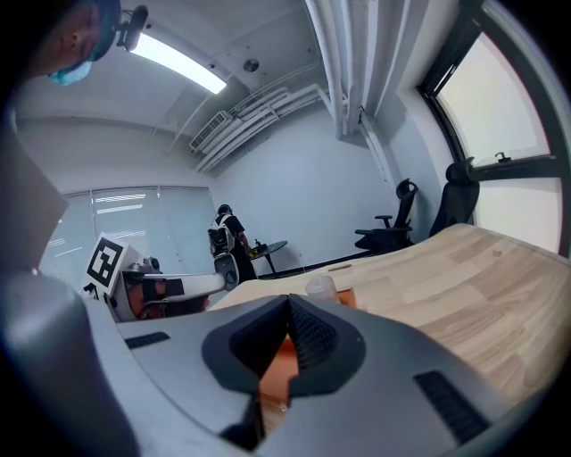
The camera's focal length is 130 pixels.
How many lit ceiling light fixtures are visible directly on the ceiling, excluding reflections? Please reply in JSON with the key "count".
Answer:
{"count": 1}
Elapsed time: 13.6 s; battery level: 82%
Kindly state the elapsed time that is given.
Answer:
13.6 s
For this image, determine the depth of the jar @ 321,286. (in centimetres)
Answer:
Judging by eye, the jar @ 321,286 is 28 cm from the camera.
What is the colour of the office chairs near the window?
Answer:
The office chairs near the window are black.
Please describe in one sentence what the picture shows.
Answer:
The picture is a wide-angle view from a gripper in a white-walled room, with a light wooden table, office chairs, a window, a person standing in the background and part of another person's face at the upper left.
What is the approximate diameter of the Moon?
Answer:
About 3,474 kilometres
